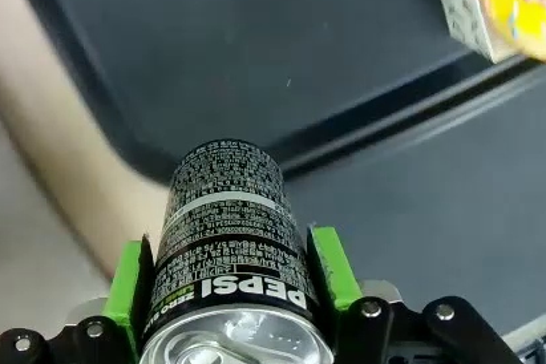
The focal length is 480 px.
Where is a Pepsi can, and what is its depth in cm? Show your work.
Position in the image: (227, 249)
Edges: (153, 280), (308, 276)
Size in the image = sqrt((308 - 153)**2 + (280 - 276)**2) = 155 px
Physical size ~ 4.1 cm
Distance from the camera = focal length * physical size / size in the image = 480 * 4.1 / 155 = 12.7 cm
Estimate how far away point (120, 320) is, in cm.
10.5
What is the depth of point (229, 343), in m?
0.102
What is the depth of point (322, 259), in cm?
12.3
